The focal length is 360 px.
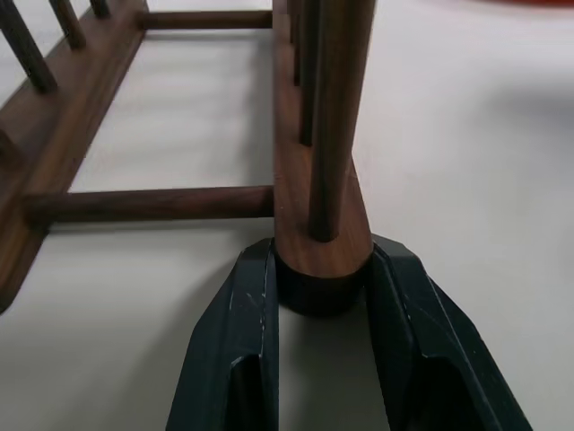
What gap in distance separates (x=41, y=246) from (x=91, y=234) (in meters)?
0.015

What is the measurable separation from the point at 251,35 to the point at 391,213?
0.513ft

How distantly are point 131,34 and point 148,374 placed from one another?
0.610ft

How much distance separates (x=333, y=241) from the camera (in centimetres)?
8.6

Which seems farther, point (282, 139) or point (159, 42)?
point (159, 42)

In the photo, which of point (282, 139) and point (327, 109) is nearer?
point (327, 109)

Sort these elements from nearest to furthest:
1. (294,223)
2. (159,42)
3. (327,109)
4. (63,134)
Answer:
(327,109)
(294,223)
(63,134)
(159,42)

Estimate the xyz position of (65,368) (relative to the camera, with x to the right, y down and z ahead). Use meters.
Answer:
(-0.053, 0.036, 0.084)

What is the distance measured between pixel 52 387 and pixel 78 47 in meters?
0.153

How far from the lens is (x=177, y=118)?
15.7 centimetres

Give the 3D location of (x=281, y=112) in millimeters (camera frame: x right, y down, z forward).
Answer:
(-2, -36, 123)

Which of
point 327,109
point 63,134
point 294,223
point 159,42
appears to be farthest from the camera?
point 159,42

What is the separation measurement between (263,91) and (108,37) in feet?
0.267

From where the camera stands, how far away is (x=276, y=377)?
72 mm

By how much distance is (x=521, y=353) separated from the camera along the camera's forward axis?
88 millimetres

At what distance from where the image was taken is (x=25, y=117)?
13.1 centimetres

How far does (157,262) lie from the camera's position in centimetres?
10.5

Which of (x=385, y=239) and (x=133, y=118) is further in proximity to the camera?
(x=133, y=118)

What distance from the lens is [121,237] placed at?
11.1 centimetres

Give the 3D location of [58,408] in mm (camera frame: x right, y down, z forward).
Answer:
(-51, 43, 78)

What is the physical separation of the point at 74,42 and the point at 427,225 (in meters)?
0.175

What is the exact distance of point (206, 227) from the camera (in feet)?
0.367

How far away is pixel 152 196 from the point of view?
4.18 inches
